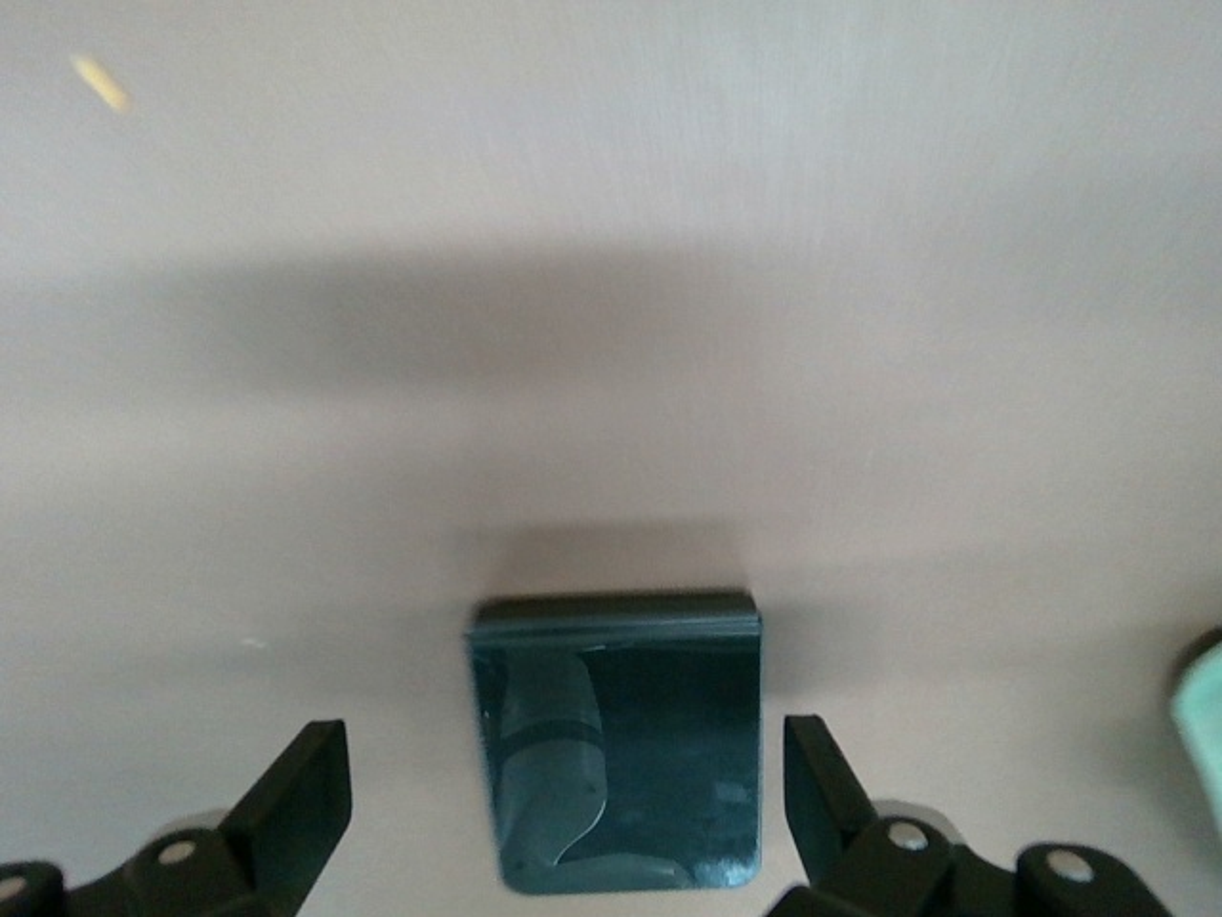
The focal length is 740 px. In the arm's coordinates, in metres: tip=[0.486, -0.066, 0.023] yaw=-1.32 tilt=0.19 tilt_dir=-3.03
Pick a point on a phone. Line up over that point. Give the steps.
Phone: at (617, 740)
Where the gripper would land: (573, 678)
Error right in the image: about 0.011 m
Error up in the image: about -0.018 m
Image right, in the arm's axes = (cos(yaw), sin(yaw)) = (cos(-1.32), sin(-1.32)) = (0.248, -0.969)
Image up, in the arm's axes = (-sin(yaw), cos(yaw)) = (0.969, 0.248)
Move = error right * image right + error up * image up = 0.011 * (0.248, -0.969) + (-0.018) * (0.969, 0.248) = (-0.015, -0.015) m
Goal = tip + move = (0.486, -0.066) + (-0.015, -0.015) = (0.471, -0.081) m
Length of the move = sqrt((-0.015)^2 + (-0.015)^2) = 0.021 m
Lined up already (within 0.02 m)? 0.021 >= 0.02, so no
